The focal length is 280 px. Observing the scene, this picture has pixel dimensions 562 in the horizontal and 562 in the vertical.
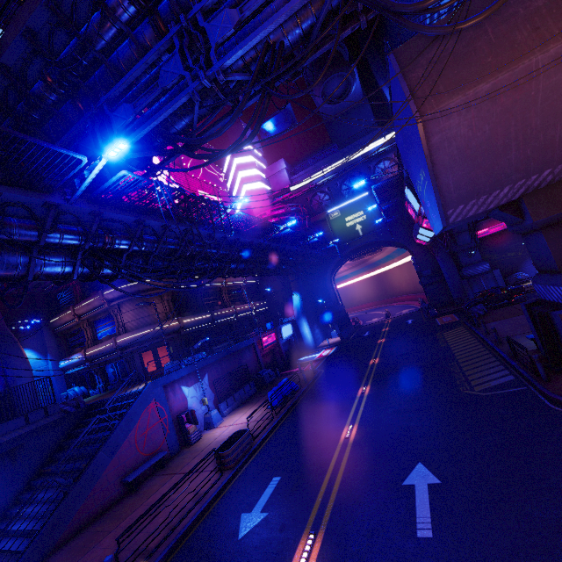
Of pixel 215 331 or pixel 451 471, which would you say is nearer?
pixel 451 471

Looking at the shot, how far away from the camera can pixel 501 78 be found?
8.77 m

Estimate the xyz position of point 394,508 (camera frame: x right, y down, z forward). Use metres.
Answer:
(3.25, 6.51, 8.03)

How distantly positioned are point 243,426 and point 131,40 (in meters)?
20.2

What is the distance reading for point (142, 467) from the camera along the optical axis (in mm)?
14984

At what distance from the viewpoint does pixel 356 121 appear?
51.1 meters

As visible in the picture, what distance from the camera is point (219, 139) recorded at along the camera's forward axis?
49.2m

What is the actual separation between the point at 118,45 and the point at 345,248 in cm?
3555

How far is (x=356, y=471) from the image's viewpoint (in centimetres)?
1021

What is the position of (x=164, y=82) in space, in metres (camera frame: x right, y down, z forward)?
(-4.06, -6.95, 9.81)

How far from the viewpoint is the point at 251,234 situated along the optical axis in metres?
21.9

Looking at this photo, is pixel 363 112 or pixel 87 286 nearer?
pixel 87 286

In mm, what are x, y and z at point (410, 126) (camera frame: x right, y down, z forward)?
(5034, -5990, 10922)

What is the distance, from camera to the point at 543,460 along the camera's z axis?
794 centimetres

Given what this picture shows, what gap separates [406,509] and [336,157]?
4690 centimetres

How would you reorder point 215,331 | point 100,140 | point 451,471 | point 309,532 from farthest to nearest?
point 215,331, point 100,140, point 451,471, point 309,532

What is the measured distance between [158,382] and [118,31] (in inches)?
691

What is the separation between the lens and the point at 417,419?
40.4 ft

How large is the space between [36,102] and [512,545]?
20705 mm

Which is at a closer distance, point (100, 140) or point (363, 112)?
point (100, 140)

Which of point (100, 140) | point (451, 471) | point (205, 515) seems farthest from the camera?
point (100, 140)

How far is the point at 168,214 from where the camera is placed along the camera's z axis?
13.8 metres

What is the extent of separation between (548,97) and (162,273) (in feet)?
55.5
